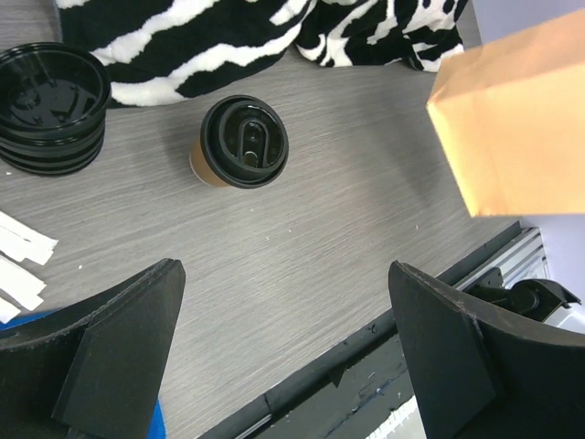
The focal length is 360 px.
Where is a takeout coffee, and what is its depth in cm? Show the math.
Position in the image: (240, 150)
Opposite edges: (201, 130), (285, 161)
Size in pixels = sqrt((285 - 201)^2 + (161 - 130)^2) = 90 px
Actual size: about 8.2 cm
Depth = focal length * actual size / size in pixels = 360 * 8.2 / 90 = 32.8 cm
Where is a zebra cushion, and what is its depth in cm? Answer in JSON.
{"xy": [165, 50], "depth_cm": 34.6}
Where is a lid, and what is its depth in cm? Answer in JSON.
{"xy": [56, 91], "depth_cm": 28.8}
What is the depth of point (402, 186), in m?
0.59
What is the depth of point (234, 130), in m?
0.32
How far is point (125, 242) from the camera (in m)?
0.36
